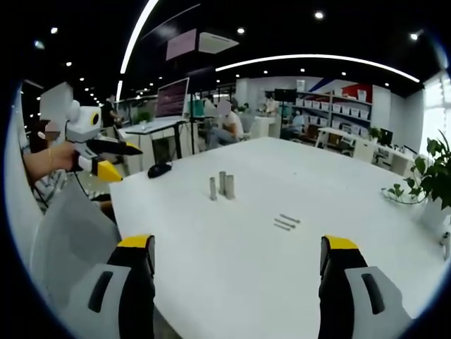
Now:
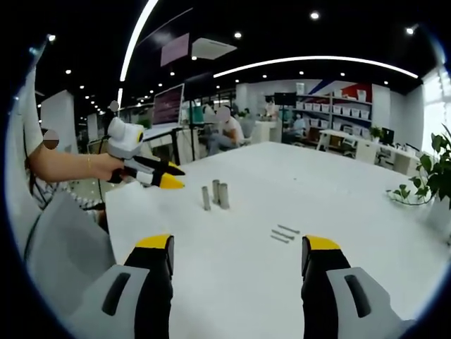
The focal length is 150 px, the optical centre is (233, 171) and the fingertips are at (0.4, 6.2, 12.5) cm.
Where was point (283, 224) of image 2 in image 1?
[285, 213]
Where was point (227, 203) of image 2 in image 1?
[233, 193]
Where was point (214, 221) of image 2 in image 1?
[220, 210]
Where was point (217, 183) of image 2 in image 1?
[223, 175]
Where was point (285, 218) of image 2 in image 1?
[286, 208]
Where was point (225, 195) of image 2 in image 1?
[231, 186]
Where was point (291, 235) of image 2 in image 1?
[292, 224]
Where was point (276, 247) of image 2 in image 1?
[278, 235]
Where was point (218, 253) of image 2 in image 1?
[225, 239]
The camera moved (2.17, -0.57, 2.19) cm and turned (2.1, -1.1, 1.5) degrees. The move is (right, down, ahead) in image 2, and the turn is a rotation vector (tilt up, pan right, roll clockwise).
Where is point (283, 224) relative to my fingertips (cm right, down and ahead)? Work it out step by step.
Match in image 1: (285, 213)
Lens distortion: small
Corrected for the turn = (285, 213) rotated by (-2.1, 1.1, -1.5) degrees = (290, 218)
Disparity in x = 290 − 283 = 7 px, too small to triangulate
Depth by eye ≈ 30.9 cm
Right of the camera ≈ 11.4 cm
Down from the camera ≈ 11.8 cm
Offset = (right, down, depth) − fingertips = (11.4, 11.8, 30.9) − (0.4, 6.2, 12.5) = (11.0, 5.6, 18.4) cm
Between the fingers? no
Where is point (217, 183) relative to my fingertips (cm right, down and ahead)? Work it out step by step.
Match in image 1: (223, 175)
Lens distortion: small
Corrected for the turn = (223, 175) rotated by (-2.1, 1.1, -1.5) degrees = (226, 181)
Disparity in x = 226 − 217 = 9 px, too small to triangulate
Depth by eye ≈ 37.6 cm
Right of the camera = (x − centre x) × depth / focal length = (217 − 233) × 37.6 / 150 = -4.0 cm
Down from the camera = (y − centre y) × depth / focal length = (183 − 171) × 37.6 / 150 = 3.0 cm
Offset = (right, down, depth) − fingertips = (-4.0, 3.0, 37.6) − (0.4, 6.2, 12.5) = (-4.4, -3.2, 25.1) cm
Between the fingers? no
